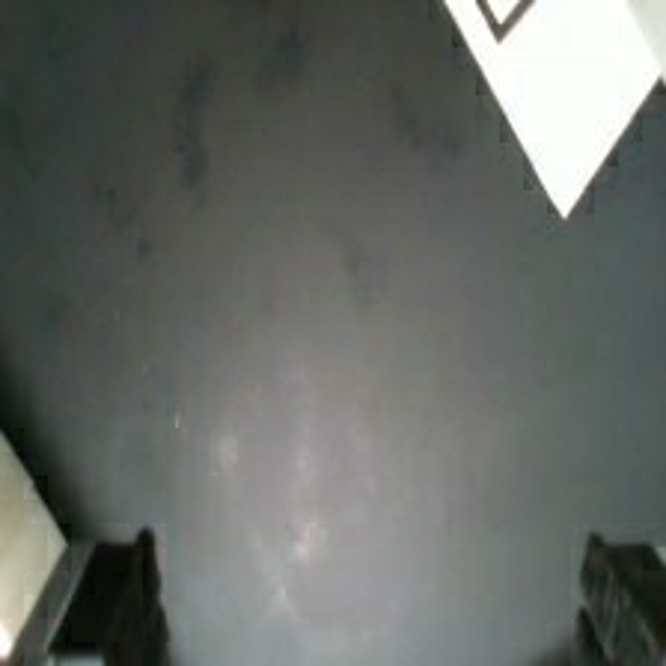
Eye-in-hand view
How far away from the viewer does the bare black table located at x=298, y=328 sit?
[A] 28.7 cm
[B] 15.0 cm
B
What distance separates the bare black table located at x=298, y=328 from the surface at x=173, y=126?
[A] 5.0 cm
[B] 9.6 cm
A
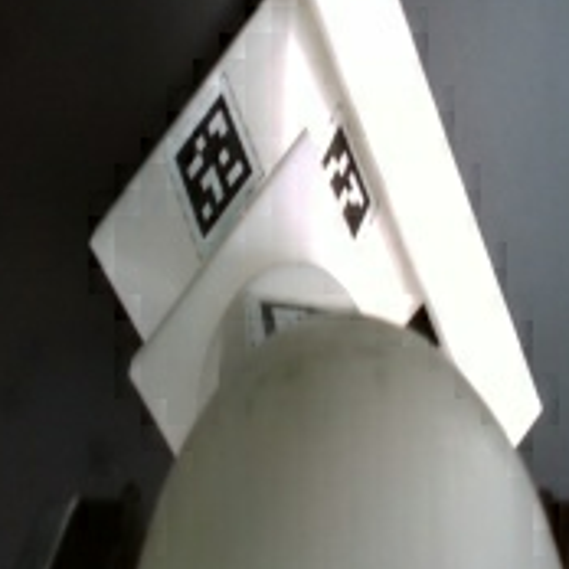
How far away from the viewer does the surface at x=119, y=465 sit?
[A] 39.9 cm
[B] 20.4 cm
B
What distance separates the surface at x=168, y=299 from the surface at x=119, y=465?
[A] 11.1 cm
[B] 5.6 cm
B
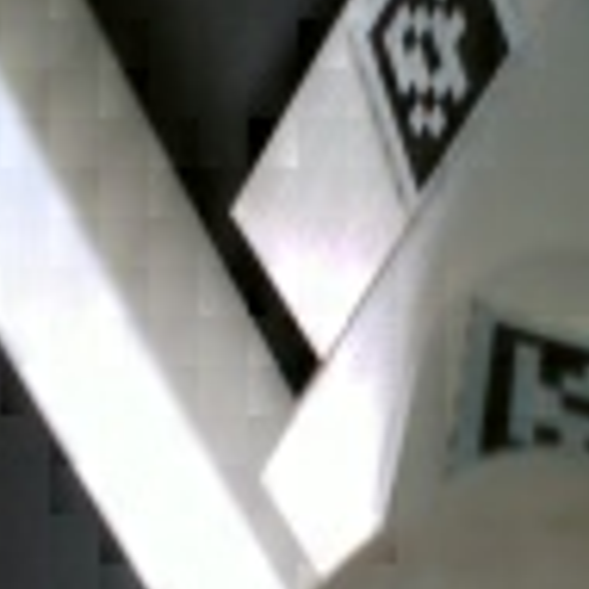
How far away from the viewer does the surface at x=189, y=65 sit?
[A] 40.1 cm
[B] 86.3 cm
[C] 18.7 cm
C
What distance separates the surface at x=15, y=282 from the surface at x=331, y=263?
[A] 2.2 cm
[B] 5.1 cm
[C] 3.3 cm
[D] 1.4 cm
B
